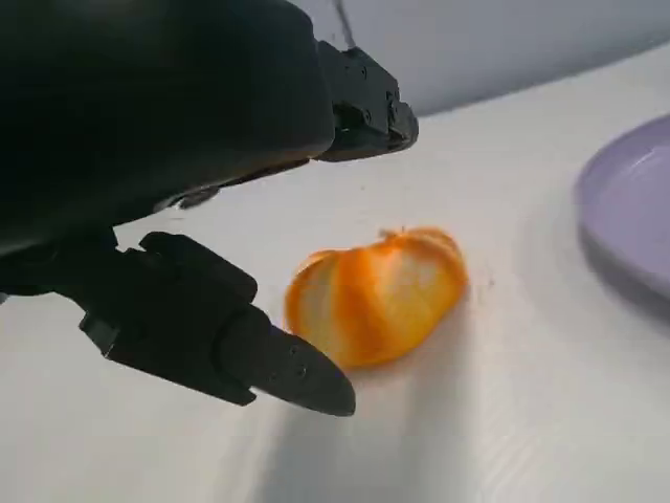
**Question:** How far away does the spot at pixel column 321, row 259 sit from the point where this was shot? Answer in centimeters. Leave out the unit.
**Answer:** 23.1

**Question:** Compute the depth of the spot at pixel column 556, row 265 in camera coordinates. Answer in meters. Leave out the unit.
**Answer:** 0.234

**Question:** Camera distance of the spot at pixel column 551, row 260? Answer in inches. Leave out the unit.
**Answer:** 9.4

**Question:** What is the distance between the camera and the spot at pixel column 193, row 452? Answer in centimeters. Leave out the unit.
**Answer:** 21.8

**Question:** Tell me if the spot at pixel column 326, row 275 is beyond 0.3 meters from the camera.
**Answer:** No

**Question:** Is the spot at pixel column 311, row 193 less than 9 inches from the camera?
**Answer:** No

